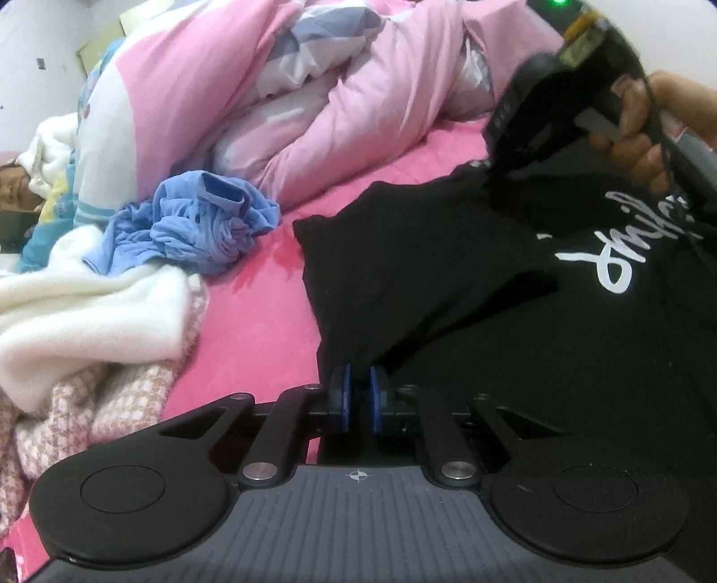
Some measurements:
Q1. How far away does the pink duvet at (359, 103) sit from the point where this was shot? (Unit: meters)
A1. 0.380 m

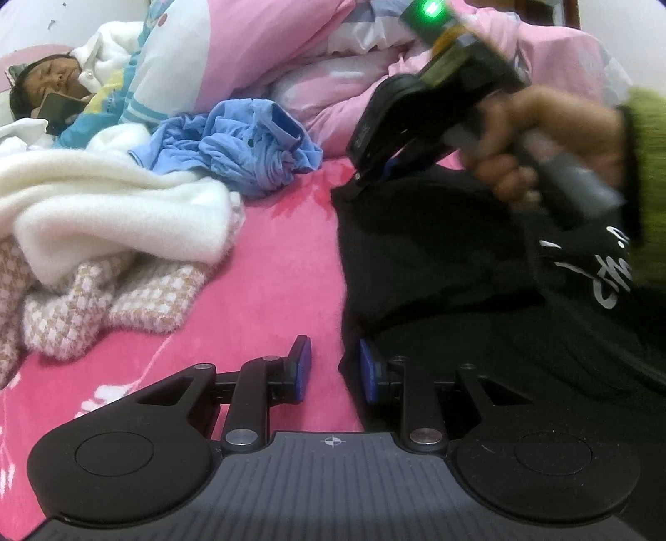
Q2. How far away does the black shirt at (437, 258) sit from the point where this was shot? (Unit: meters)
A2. 0.188 m

